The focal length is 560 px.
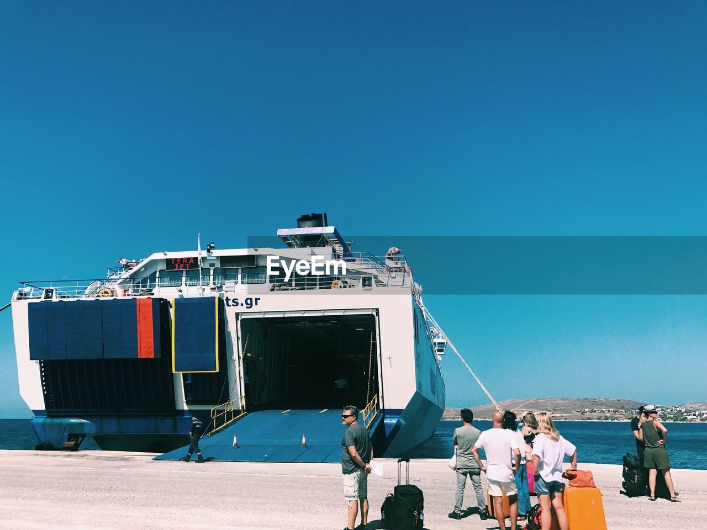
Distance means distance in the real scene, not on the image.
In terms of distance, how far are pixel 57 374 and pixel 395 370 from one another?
46.2 feet

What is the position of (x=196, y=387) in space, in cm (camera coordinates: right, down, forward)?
(-636, 499, 2294)

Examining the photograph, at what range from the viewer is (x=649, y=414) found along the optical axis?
10484mm

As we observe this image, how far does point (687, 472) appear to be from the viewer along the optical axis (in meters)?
14.8

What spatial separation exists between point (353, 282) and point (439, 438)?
43.1 metres

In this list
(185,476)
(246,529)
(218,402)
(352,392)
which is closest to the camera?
(246,529)

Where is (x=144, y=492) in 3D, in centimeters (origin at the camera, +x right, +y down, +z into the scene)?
(-408, 446, 1105)

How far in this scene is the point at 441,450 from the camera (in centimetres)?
3981

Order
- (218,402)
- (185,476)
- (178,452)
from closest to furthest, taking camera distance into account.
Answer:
(185,476) → (178,452) → (218,402)

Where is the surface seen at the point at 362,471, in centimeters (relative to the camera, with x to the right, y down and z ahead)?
(12, 278, 760)

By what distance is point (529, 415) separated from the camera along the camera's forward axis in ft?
27.8

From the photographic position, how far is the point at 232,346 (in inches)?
906

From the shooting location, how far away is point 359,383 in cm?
4056

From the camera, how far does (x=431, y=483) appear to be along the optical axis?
40.9 feet

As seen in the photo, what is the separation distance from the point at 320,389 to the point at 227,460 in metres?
27.1

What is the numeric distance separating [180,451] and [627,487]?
12.7 meters

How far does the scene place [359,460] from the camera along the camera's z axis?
7.48 m

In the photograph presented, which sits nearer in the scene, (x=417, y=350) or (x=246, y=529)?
(x=246, y=529)

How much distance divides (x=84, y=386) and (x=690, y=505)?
71.3ft

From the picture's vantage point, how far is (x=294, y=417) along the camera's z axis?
21922 mm

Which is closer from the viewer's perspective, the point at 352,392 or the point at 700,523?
the point at 700,523

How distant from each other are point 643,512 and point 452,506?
3117 mm
